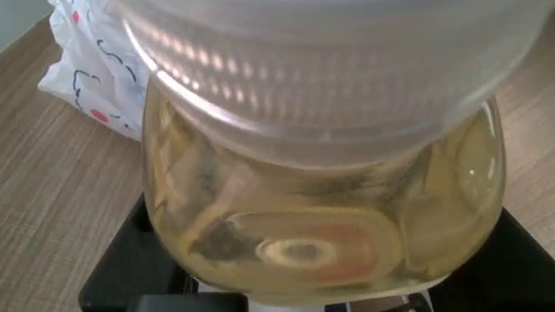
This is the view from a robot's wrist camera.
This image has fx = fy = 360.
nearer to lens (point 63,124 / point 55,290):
point 55,290
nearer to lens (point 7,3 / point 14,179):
point 14,179
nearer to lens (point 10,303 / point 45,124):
point 10,303
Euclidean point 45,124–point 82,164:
35 mm
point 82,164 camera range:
212 mm
